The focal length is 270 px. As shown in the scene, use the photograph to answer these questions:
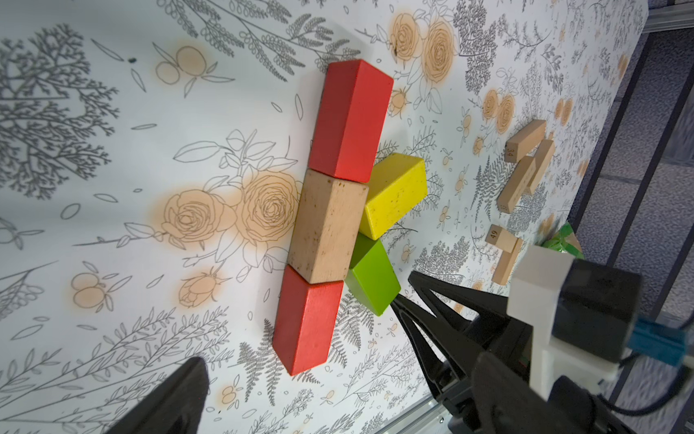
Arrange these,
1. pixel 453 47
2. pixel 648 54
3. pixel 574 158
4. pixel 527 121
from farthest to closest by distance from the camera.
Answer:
1. pixel 648 54
2. pixel 574 158
3. pixel 527 121
4. pixel 453 47

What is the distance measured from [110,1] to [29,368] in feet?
0.467

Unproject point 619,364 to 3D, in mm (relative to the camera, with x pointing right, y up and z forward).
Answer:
(128, -65, 135)

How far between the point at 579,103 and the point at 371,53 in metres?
0.479

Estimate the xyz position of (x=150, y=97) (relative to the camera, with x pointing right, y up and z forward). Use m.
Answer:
(-0.083, 0.047, 0.111)

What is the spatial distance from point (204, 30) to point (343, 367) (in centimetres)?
25.8

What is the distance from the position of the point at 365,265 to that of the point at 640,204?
0.782 metres

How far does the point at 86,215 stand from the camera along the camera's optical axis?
10.8 cm

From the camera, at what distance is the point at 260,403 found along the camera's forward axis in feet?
0.665

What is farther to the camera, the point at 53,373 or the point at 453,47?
the point at 453,47

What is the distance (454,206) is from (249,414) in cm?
25.9

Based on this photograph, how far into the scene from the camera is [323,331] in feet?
0.591

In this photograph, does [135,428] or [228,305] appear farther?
[228,305]

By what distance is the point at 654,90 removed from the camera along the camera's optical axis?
0.631m

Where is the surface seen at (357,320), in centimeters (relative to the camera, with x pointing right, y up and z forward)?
(0.9, -8.8, 25.1)

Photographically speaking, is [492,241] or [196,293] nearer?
[196,293]

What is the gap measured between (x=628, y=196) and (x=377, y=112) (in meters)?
0.794

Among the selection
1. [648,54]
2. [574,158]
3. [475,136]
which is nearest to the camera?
[475,136]

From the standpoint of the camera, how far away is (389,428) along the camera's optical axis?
14.34 inches

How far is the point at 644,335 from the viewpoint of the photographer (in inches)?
5.04

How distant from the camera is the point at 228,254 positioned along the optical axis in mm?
153

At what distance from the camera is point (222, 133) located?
133mm

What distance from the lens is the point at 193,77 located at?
0.388 feet
